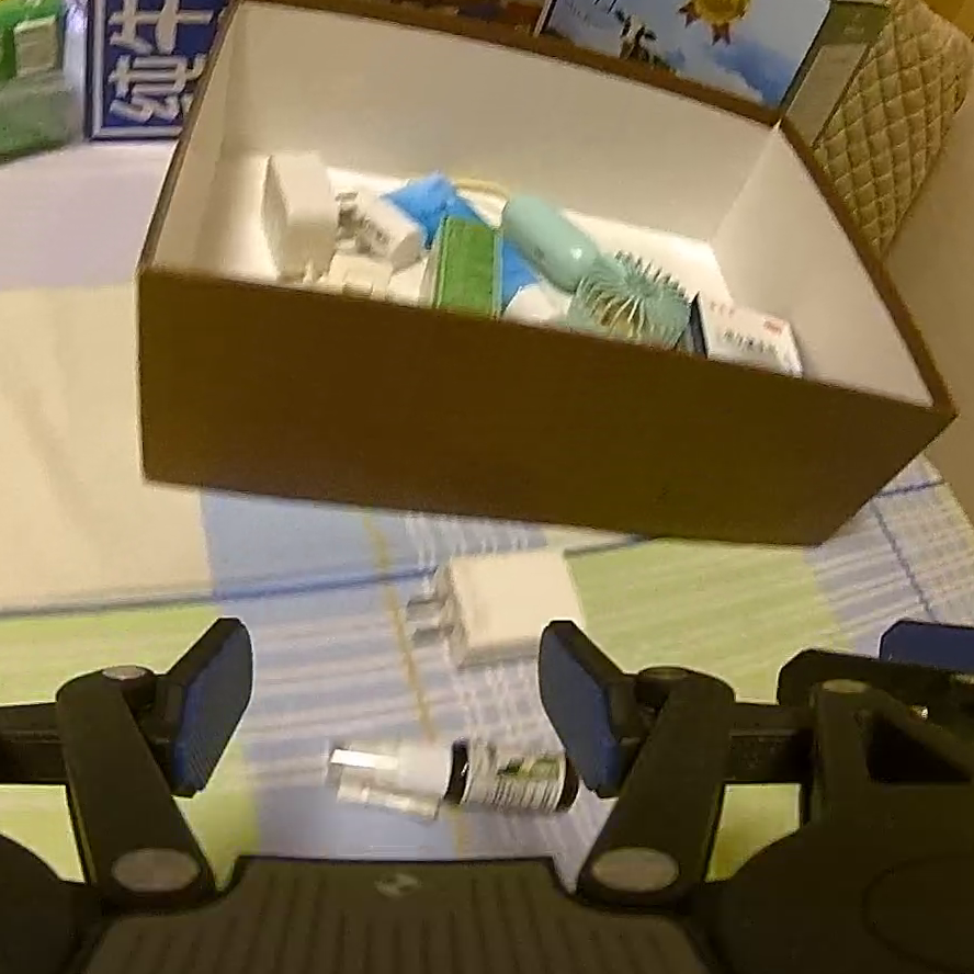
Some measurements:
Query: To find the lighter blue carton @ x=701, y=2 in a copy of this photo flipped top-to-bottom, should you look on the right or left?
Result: Right.
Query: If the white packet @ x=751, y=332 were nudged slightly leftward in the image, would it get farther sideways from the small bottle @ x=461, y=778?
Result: No.
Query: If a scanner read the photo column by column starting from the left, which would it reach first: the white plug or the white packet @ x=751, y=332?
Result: The white plug.
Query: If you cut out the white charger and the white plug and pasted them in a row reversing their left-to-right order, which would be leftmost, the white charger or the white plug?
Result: The white charger.
